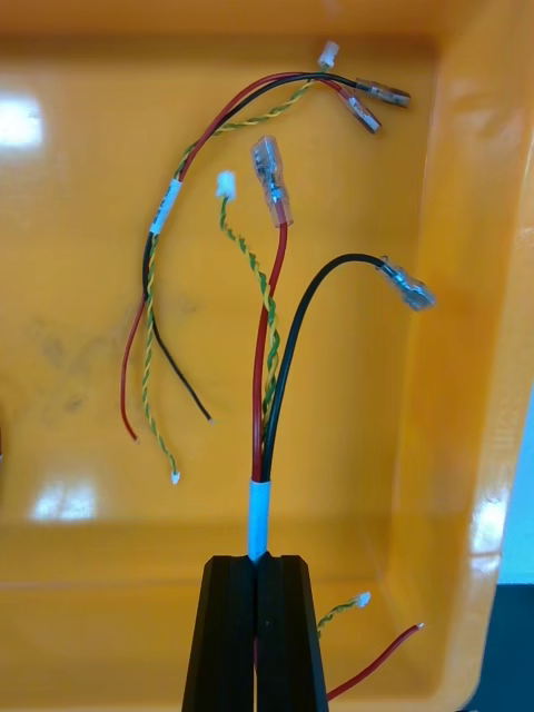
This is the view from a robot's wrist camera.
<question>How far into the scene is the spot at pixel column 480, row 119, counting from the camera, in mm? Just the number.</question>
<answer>149</answer>
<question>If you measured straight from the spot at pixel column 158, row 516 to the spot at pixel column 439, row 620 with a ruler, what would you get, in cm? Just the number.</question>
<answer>14.3</answer>
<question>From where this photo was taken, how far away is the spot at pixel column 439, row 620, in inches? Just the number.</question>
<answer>7.4</answer>
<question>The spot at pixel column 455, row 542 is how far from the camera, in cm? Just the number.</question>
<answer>17.4</answer>
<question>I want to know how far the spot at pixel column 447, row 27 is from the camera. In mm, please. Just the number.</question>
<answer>162</answer>
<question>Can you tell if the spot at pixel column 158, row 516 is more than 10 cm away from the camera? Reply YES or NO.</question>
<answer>YES.</answer>
